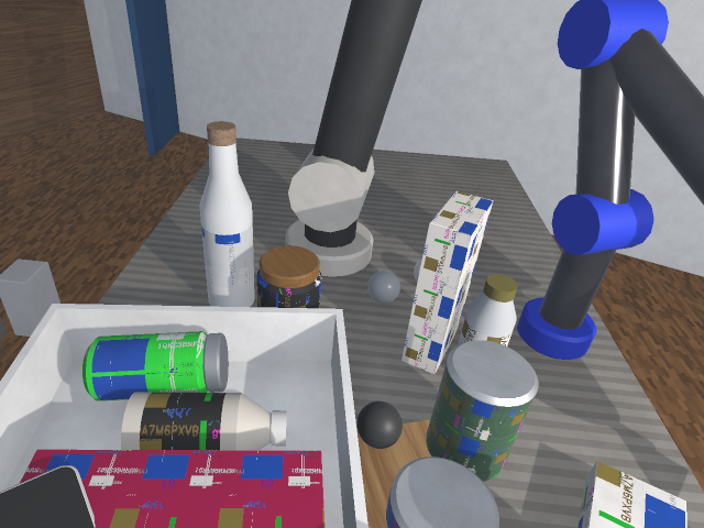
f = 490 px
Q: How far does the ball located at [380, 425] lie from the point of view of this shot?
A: Maybe 44.1cm.
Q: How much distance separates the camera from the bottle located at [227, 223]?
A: It's about 53.5cm away.
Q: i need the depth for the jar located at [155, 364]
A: Maybe 42.8cm.
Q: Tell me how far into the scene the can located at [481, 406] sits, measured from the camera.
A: Looks like 39.1cm.
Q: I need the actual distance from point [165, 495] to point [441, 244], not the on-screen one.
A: It's about 31.3cm.
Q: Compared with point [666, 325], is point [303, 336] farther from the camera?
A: no
